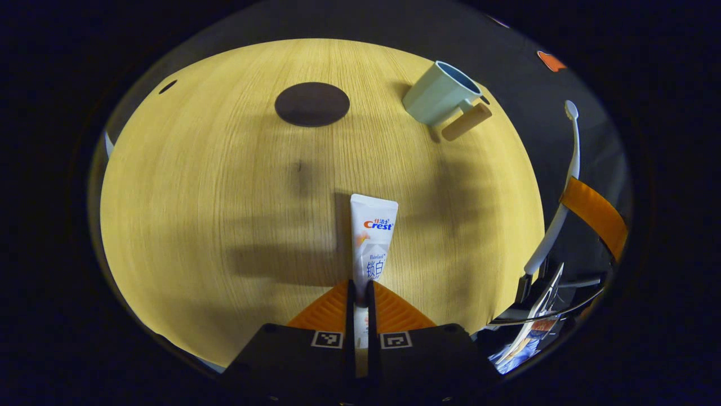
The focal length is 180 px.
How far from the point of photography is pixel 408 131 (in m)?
0.211

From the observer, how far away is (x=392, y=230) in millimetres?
149

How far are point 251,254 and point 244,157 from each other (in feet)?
0.343

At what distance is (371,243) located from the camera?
14.0cm

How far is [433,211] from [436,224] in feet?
0.059

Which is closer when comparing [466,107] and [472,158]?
[466,107]

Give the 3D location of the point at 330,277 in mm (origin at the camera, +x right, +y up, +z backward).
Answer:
(-27, -71, -148)

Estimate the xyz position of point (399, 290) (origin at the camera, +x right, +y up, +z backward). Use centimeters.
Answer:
(4.0, -9.8, -16.4)

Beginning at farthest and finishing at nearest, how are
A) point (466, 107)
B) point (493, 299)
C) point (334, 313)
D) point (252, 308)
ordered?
point (493, 299) > point (466, 107) > point (252, 308) > point (334, 313)

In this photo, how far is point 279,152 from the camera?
157 mm

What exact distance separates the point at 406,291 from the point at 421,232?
73mm

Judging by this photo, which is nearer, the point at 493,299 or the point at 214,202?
the point at 214,202

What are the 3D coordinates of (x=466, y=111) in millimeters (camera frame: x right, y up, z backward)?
(126, 128, -160)

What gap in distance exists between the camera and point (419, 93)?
0.182 meters

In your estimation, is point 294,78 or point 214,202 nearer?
point 214,202

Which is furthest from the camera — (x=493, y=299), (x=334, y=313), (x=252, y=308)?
(x=493, y=299)

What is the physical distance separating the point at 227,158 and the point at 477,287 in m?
0.361

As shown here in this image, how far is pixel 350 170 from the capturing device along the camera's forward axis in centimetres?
17.5

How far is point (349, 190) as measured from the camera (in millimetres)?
170

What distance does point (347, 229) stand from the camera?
6.36 inches

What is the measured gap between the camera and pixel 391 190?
184mm

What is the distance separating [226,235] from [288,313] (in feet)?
0.322

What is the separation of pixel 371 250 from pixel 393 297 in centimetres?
4.6
